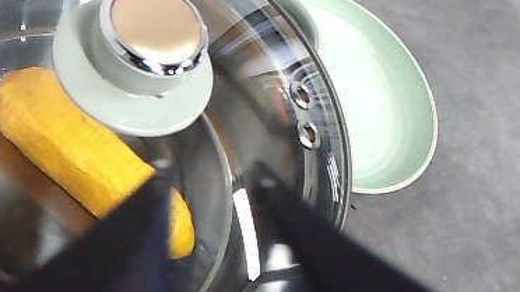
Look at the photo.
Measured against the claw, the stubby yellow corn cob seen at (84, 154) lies left.
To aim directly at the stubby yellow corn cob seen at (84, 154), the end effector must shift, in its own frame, down.
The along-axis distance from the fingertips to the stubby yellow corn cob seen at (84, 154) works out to 7.1 in.
